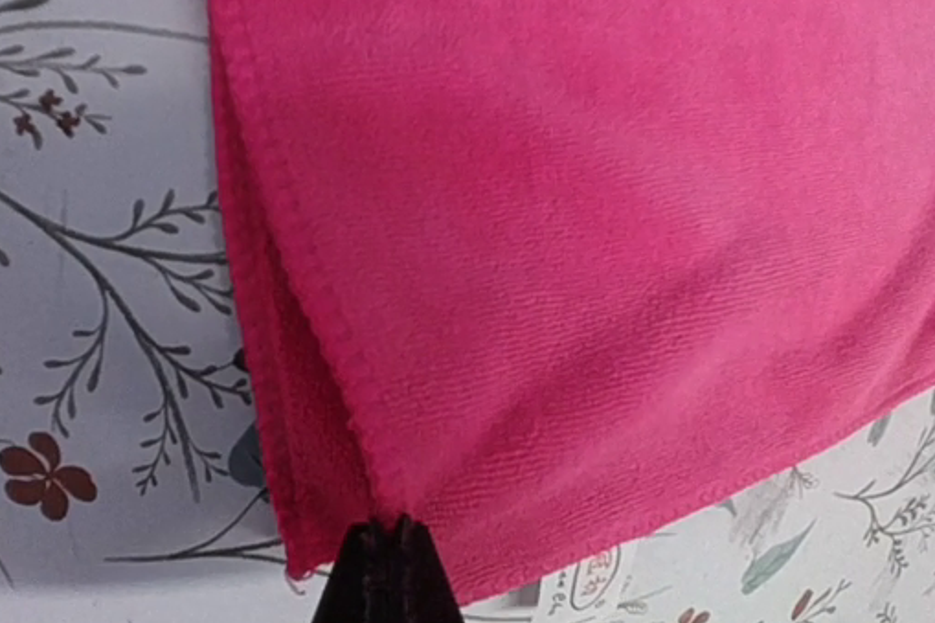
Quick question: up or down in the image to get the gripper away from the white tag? up
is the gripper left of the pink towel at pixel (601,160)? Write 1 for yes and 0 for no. 1
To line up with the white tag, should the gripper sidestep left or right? right
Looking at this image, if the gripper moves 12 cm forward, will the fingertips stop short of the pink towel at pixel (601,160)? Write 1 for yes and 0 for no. 0
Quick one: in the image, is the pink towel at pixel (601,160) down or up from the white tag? up
